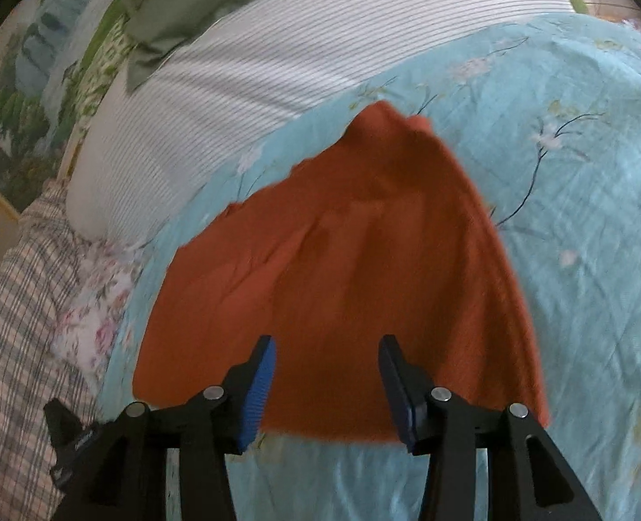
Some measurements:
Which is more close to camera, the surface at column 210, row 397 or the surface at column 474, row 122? the surface at column 210, row 397
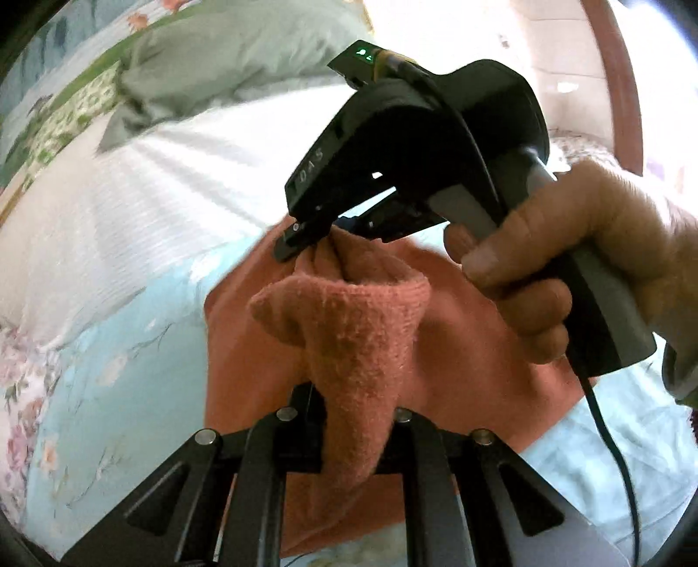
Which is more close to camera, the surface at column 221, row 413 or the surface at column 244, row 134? the surface at column 221, row 413
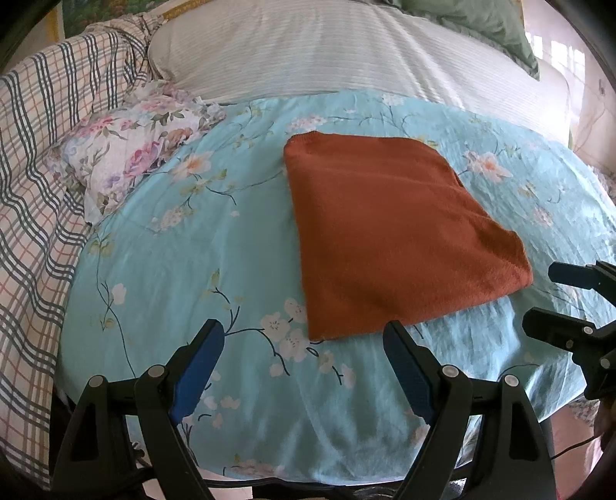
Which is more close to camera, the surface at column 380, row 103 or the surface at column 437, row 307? the surface at column 437, row 307
